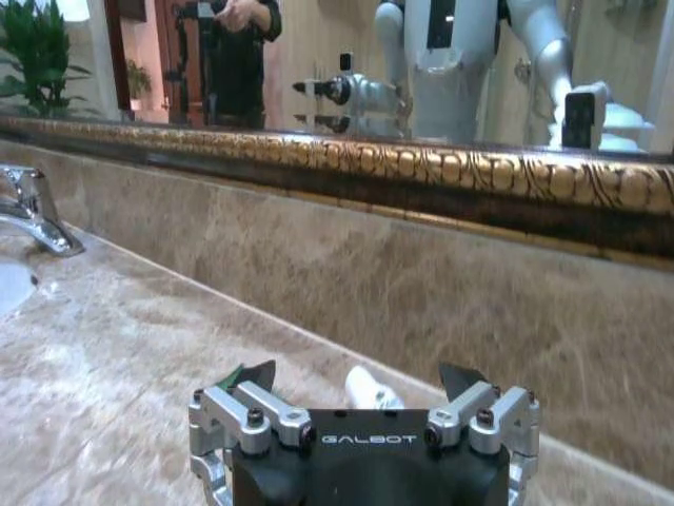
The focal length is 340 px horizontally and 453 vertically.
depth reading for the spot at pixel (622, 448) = 9.6in
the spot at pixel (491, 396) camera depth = 5.7in
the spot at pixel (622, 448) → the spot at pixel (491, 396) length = 7.1in
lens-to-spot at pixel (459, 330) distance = 11.9in
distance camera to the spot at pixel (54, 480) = 10.3in
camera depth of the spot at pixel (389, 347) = 13.7in
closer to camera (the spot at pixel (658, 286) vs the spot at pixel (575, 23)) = the spot at pixel (658, 286)
